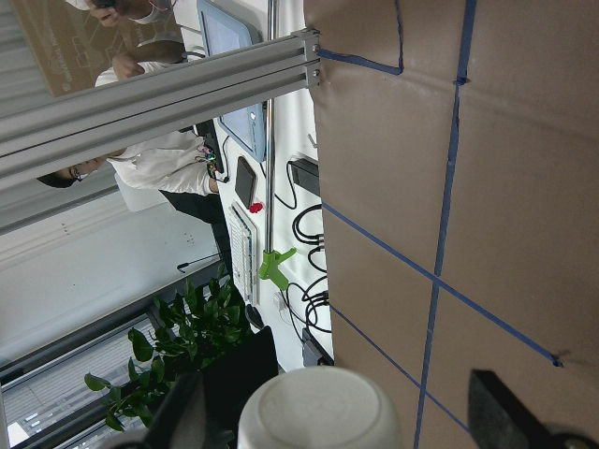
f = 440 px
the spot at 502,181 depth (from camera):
41.0cm
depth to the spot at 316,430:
14.4cm
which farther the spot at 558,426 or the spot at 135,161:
the spot at 135,161
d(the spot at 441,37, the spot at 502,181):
14.5cm
